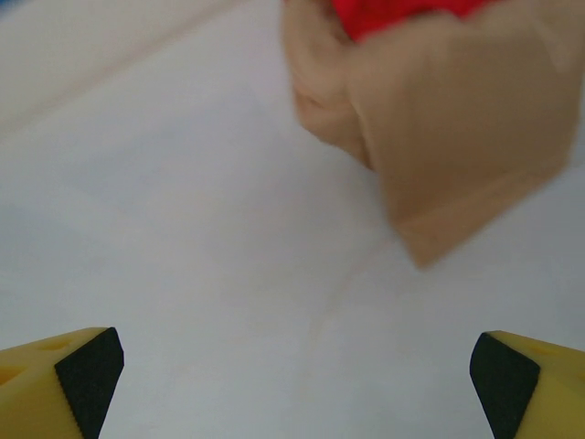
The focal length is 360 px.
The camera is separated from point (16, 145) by 0.55 metres.
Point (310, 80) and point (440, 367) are 0.20 metres apart.
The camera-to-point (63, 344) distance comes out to 0.08 metres.
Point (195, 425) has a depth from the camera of 0.26 metres.
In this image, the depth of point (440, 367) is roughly 0.22 metres.
